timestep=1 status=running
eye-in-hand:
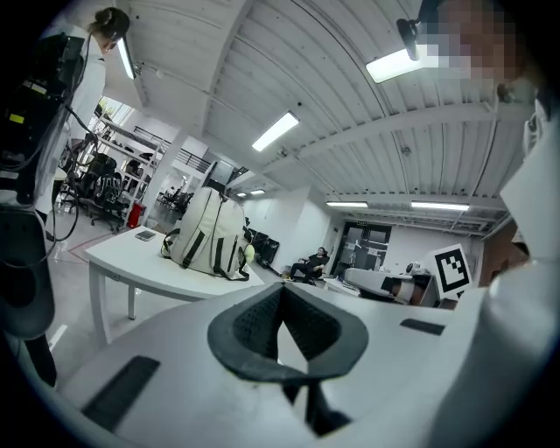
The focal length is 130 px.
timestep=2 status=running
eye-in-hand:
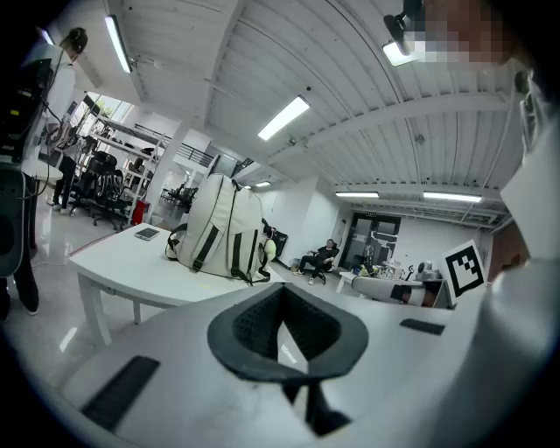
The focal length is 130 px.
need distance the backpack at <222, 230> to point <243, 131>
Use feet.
~10.7 feet

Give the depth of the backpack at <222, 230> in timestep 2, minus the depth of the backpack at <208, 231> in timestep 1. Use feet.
-0.3 feet

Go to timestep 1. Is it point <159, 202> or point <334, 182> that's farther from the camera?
point <159, 202>

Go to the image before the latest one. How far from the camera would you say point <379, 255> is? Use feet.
~12.9 feet

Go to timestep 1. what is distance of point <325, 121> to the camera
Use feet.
~5.5 feet

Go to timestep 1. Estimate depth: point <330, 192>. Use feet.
~12.8 feet

